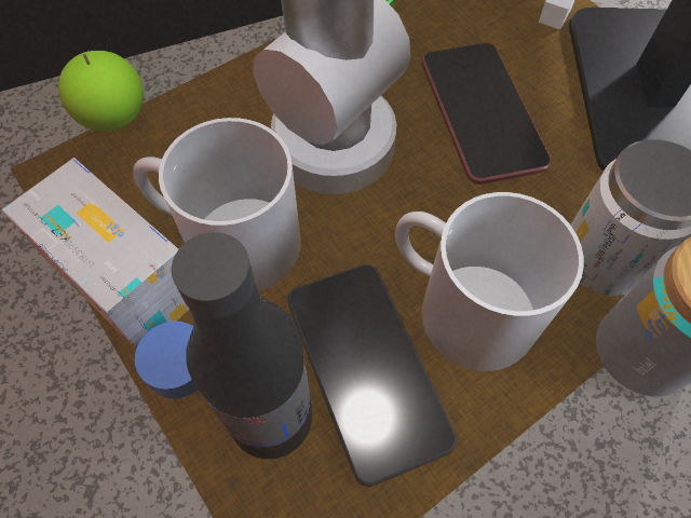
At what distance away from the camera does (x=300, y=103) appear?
450mm

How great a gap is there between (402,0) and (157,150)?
1.010 feet

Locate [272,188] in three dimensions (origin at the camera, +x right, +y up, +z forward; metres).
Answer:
(-0.059, 0.058, 0.498)

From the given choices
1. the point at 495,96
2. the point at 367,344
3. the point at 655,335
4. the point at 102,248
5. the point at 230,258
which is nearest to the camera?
the point at 230,258

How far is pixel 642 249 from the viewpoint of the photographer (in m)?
0.418

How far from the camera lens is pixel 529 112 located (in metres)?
0.578

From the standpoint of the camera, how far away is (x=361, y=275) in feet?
1.589

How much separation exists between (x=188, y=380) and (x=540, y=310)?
0.790ft

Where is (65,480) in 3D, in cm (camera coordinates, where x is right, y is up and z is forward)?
(-19.2, -15.2, 41.8)

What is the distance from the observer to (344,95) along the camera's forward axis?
431 mm

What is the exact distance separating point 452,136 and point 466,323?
22.1 cm

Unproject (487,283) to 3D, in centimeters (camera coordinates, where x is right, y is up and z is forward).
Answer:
(11.3, -1.9, 48.7)

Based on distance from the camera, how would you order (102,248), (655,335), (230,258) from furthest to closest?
(102,248), (655,335), (230,258)

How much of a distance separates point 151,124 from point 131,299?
22.5 centimetres

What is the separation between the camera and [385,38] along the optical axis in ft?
1.463

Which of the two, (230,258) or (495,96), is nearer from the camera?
(230,258)

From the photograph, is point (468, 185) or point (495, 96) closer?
point (468, 185)

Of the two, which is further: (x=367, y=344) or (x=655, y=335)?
(x=367, y=344)

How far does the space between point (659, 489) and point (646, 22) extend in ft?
1.506

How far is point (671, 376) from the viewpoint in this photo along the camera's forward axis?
40.4cm

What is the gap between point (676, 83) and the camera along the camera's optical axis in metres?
0.542

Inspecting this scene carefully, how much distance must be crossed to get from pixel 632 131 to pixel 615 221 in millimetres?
186

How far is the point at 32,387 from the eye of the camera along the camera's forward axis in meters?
0.448
